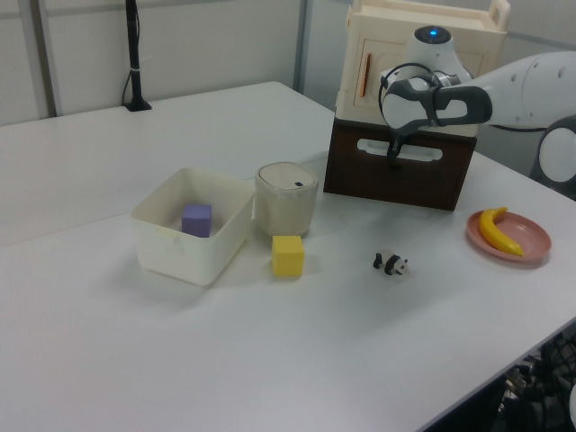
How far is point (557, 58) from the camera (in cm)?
76.3
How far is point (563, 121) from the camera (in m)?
0.69
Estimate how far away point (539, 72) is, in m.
0.77
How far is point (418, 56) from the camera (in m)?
1.03
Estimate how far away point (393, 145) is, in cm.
123.6
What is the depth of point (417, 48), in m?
1.03
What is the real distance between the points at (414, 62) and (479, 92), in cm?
23.6
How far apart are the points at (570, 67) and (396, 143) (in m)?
0.51
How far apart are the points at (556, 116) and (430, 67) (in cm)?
33.0
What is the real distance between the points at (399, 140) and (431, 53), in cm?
24.4
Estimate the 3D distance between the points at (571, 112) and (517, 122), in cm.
10.4
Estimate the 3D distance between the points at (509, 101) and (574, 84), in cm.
10.8
